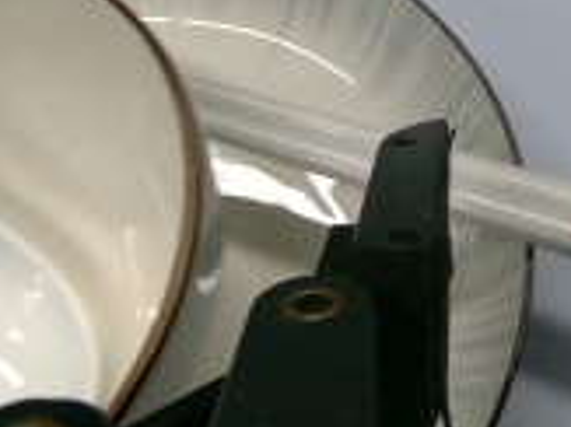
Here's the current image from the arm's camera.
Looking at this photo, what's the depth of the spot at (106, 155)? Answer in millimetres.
166 mm
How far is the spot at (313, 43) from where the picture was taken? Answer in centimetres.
19.7 cm
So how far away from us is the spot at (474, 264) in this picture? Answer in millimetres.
155 mm
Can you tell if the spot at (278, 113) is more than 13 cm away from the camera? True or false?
true
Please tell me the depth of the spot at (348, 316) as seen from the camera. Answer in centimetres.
6.9 cm
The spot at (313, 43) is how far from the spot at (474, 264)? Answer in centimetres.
7.6 cm
